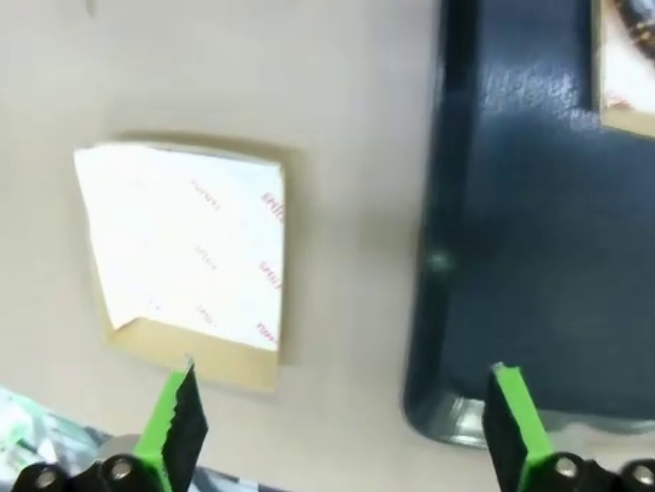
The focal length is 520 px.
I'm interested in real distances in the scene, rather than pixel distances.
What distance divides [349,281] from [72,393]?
0.289 metres

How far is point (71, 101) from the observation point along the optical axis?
1.038 ft

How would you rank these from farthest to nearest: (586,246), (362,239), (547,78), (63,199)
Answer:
(63,199) → (362,239) → (586,246) → (547,78)

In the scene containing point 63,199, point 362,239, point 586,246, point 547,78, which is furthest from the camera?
point 63,199

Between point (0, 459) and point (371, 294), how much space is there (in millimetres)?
690

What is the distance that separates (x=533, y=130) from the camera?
0.242 m

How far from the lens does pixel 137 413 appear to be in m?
0.399

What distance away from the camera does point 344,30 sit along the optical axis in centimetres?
25.6

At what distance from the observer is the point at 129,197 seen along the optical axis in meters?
0.304

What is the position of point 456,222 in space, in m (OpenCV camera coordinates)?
(0.067, -0.012, 0.268)

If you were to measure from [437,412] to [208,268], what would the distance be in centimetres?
16.8

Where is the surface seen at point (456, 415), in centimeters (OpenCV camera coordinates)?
(7.8, 10.3, 29.9)

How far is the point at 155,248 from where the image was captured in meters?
0.327

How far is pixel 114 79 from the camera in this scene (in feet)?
0.992

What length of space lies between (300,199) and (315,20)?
0.100 metres

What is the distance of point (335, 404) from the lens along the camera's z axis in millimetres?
337

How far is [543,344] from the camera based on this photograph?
0.280 metres

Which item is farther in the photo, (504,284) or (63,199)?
(63,199)

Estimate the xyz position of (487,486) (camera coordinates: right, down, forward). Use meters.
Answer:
(0.113, 0.171, 0.330)

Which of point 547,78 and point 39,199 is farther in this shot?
point 39,199

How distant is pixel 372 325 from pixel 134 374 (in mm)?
200

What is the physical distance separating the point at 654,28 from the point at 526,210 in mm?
114

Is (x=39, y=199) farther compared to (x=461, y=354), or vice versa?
(x=39, y=199)
